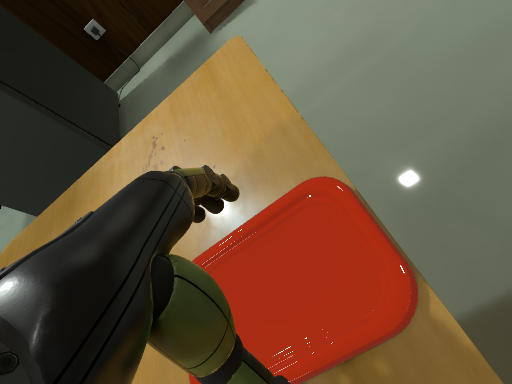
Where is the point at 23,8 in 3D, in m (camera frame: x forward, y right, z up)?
(1.554, -1.252, 0.988)

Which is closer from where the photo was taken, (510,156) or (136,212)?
(136,212)

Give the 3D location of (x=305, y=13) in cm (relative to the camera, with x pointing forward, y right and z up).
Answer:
(116.6, 20.0, 72.1)

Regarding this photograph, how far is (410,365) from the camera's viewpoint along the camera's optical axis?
0.148 m

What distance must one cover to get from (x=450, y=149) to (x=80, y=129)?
4.683 feet

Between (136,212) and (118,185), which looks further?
(118,185)

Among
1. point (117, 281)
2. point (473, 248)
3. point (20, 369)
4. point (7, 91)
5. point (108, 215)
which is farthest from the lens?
point (7, 91)

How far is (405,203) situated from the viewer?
64.4cm

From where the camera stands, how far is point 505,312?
48.3 cm

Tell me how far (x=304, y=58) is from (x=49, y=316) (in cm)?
113.4

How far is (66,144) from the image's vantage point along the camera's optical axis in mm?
1307

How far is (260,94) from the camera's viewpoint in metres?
0.312

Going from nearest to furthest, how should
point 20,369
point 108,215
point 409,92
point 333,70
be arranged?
point 20,369 < point 108,215 < point 409,92 < point 333,70

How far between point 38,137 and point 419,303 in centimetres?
152.5

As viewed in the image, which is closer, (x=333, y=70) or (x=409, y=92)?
(x=409, y=92)

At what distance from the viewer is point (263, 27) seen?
4.260 feet

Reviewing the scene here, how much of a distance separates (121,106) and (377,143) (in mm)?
1663

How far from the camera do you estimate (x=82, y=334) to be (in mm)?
64

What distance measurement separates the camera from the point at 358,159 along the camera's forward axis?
29.71 inches

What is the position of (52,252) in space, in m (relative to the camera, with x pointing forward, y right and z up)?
(0.077, -0.054, -0.016)

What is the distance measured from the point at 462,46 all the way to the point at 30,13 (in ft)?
6.699

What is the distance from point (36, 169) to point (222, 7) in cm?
121.9

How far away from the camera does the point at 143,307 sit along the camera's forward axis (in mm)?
79
